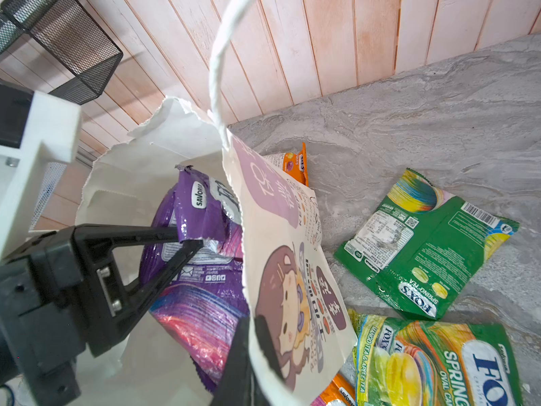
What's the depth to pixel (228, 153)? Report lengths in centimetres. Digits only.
11.5
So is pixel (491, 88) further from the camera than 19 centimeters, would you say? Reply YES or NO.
YES
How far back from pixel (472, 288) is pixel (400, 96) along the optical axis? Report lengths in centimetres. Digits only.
14.5
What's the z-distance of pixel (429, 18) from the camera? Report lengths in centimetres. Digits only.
38.4
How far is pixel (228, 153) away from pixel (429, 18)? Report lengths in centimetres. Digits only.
46.2
